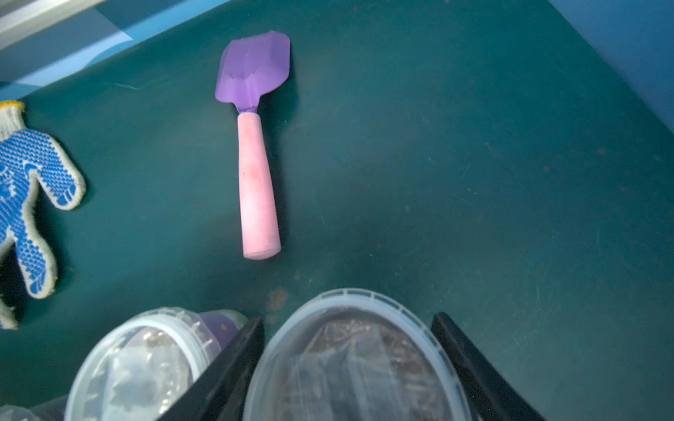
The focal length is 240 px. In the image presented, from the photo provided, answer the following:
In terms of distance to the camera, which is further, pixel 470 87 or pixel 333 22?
pixel 333 22

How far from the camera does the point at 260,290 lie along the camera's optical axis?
0.172m

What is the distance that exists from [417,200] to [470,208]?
3.7 cm

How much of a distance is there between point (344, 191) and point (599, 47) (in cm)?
23.6

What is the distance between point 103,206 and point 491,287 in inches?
12.53

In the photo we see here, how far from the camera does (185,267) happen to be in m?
0.185

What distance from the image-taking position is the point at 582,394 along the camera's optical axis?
0.136 m

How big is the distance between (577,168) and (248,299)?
9.93 inches

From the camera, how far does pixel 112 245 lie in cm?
19.9

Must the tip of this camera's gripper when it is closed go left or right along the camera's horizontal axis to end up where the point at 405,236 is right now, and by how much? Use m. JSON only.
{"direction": "right", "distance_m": 0.044}

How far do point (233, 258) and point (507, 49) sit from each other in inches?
10.89

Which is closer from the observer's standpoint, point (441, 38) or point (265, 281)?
point (265, 281)

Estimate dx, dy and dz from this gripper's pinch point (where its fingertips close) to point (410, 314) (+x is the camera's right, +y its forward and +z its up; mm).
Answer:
(42, 55, -15)

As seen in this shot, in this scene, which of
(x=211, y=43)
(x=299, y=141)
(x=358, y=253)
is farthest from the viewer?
(x=211, y=43)

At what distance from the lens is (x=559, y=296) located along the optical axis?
0.149 meters

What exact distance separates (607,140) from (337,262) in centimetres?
21.2

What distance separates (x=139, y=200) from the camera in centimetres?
20.7

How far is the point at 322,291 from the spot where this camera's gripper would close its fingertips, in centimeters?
7.4

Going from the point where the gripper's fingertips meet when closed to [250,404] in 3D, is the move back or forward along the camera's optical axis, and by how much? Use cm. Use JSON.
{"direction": "back", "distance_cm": 1.9}

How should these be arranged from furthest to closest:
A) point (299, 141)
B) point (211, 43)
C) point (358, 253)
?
1. point (211, 43)
2. point (299, 141)
3. point (358, 253)

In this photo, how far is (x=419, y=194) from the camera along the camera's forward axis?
0.176m

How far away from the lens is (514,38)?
0.202 metres

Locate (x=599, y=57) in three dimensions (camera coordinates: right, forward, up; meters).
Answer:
(0.211, 0.188, 0.108)

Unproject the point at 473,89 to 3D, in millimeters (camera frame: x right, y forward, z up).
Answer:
(112, 194, 87)

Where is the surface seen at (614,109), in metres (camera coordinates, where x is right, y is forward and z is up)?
(0.208, 0.176, 0.064)

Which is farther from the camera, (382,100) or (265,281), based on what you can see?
(382,100)

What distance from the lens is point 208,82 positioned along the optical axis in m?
0.231
